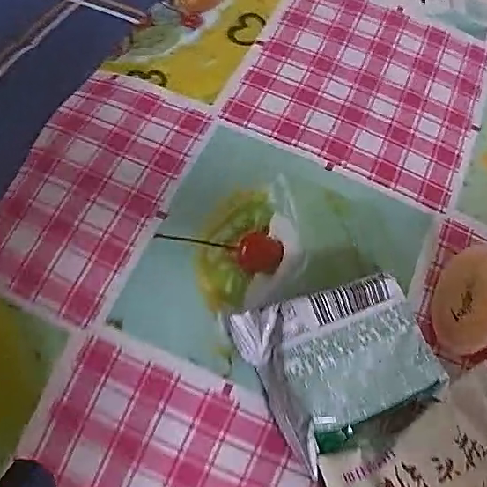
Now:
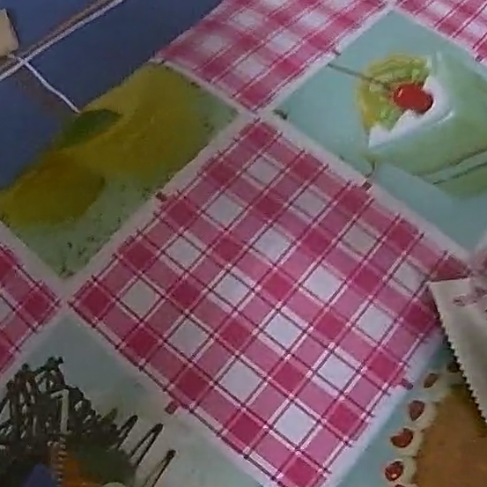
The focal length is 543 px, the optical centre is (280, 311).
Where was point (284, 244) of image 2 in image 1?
[156, 486]
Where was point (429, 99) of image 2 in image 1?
[278, 247]
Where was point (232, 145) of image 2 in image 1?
[73, 378]
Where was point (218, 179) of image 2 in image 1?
[69, 425]
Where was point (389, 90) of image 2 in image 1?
[231, 250]
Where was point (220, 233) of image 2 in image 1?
out of view
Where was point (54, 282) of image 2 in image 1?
out of view
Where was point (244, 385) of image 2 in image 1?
out of view
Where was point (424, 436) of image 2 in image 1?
out of view
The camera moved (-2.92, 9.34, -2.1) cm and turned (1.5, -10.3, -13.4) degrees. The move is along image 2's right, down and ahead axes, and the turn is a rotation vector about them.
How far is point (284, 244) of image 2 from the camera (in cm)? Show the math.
Match in image 1: (156, 486)
Lens distortion: too large to triangulate
Depth by eye: about 22.7 cm
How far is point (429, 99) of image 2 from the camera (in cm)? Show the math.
Match in image 1: (278, 247)
Lens distortion: too large to triangulate
Depth by eye: about 25.7 cm
